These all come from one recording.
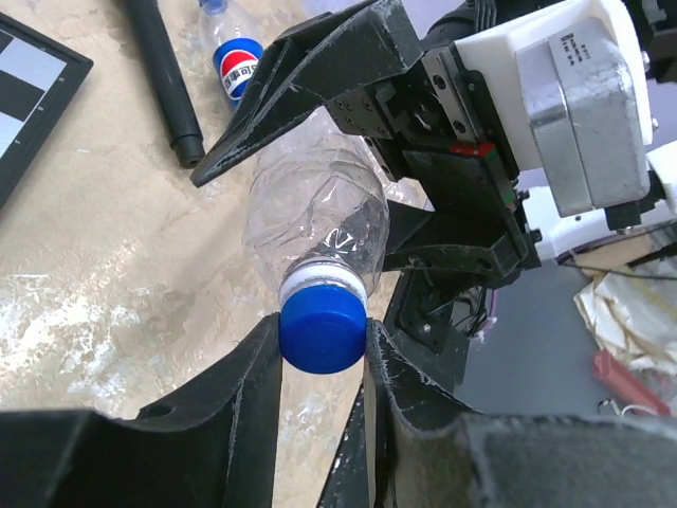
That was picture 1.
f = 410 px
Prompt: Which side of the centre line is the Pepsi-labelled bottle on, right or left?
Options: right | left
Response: left

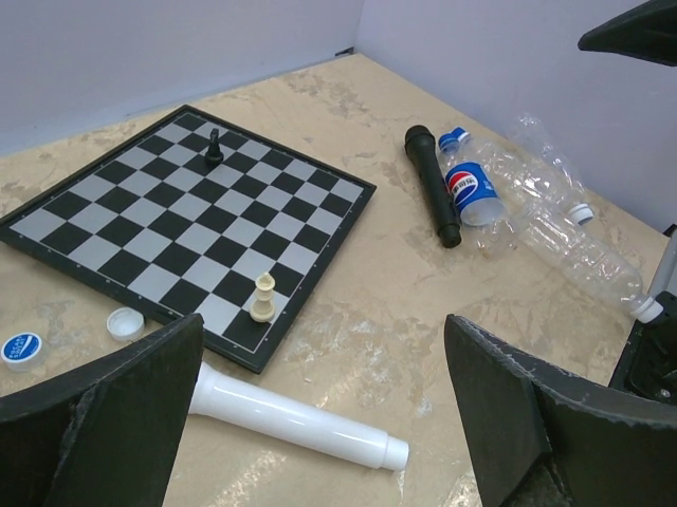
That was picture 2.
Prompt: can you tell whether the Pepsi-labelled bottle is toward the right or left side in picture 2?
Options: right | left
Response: right

